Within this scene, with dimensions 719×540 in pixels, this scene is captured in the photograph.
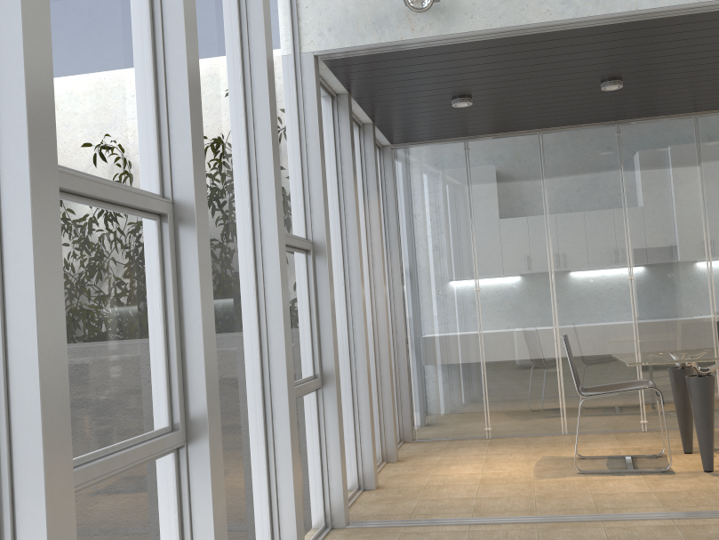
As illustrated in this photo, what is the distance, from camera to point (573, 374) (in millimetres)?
5302

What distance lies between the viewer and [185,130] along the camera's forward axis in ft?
8.88

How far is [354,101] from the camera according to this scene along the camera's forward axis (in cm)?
566

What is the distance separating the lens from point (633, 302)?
672 cm

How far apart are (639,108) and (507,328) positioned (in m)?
2.16

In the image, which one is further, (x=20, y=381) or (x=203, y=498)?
(x=203, y=498)

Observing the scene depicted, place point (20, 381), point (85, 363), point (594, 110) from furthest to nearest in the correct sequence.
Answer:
point (594, 110) → point (85, 363) → point (20, 381)

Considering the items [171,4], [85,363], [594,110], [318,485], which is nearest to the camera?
[85,363]

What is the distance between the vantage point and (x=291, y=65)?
14.8 ft

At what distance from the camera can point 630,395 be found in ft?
22.0

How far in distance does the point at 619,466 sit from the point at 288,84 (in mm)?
3401

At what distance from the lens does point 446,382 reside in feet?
23.1

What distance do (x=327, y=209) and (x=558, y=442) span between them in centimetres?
320

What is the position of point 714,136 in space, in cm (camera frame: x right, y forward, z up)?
(306, 669, 115)

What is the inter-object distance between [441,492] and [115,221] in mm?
3352

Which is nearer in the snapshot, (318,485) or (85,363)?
(85,363)

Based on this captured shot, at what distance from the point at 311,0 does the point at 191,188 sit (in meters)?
2.27

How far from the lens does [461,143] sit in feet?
23.2

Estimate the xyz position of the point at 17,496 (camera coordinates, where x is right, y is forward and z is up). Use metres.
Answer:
(-0.75, 1.77, -0.50)

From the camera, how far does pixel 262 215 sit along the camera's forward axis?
360 cm

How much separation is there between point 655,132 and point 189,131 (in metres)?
5.19

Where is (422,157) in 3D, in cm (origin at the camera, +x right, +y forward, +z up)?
(58, 718, 103)
